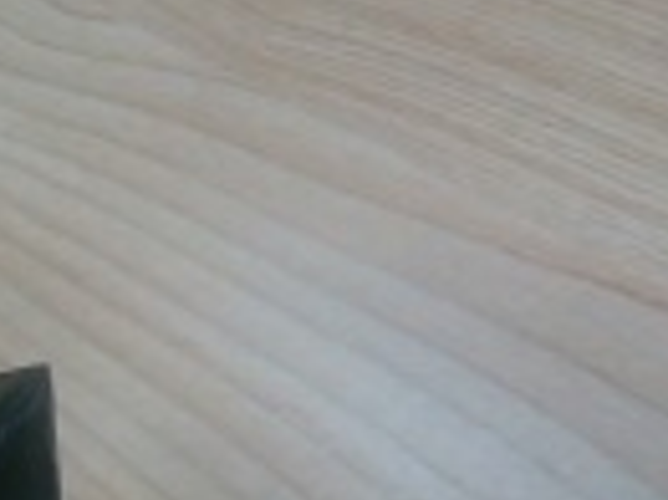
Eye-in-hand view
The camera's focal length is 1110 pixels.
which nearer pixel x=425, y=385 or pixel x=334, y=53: Pixel x=425, y=385.
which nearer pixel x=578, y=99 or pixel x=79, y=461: Pixel x=79, y=461.
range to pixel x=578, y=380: 14.7 cm.
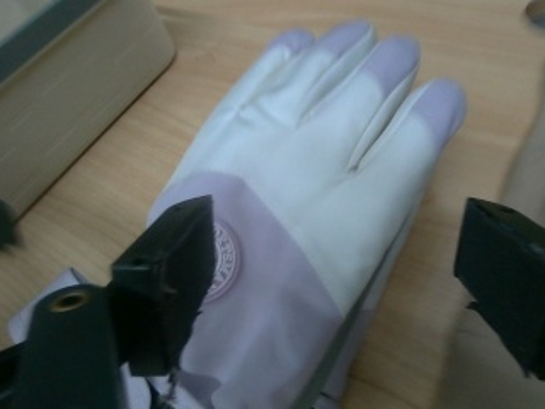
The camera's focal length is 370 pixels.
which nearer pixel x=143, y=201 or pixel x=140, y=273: Pixel x=140, y=273.
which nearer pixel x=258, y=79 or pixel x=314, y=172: Pixel x=314, y=172.
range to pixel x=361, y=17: 28.4 cm.
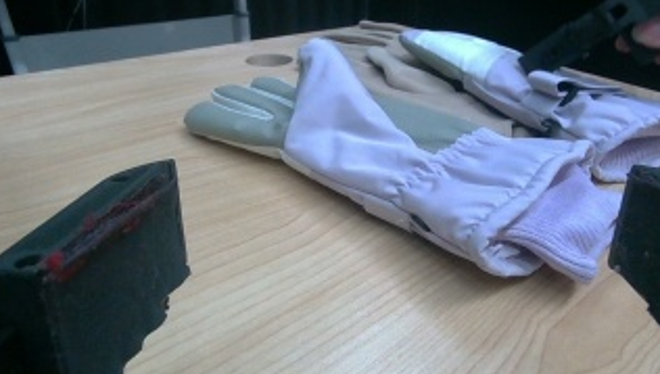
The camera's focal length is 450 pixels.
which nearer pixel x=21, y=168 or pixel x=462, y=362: Pixel x=462, y=362.
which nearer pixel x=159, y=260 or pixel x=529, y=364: Pixel x=159, y=260.
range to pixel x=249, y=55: 49.6 cm.
